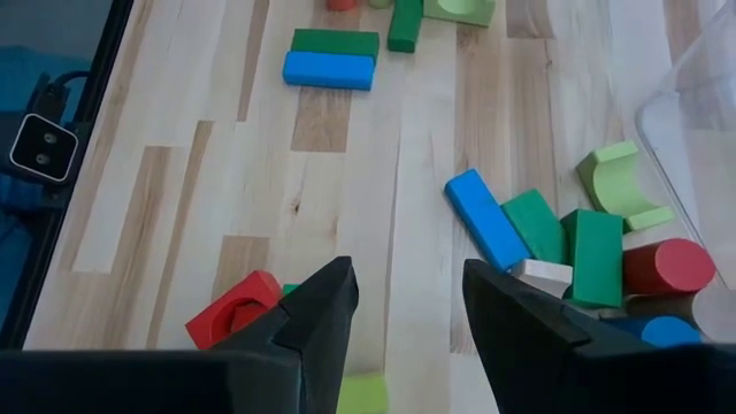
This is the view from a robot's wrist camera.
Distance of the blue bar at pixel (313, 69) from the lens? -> 313 millimetres
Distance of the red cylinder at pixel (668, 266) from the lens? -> 203 millimetres
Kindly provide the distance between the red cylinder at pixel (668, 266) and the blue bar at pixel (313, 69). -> 284 millimetres
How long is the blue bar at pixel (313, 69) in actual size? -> 76 millimetres
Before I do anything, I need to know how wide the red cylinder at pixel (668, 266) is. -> 28 millimetres
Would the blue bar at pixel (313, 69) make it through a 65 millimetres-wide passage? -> yep
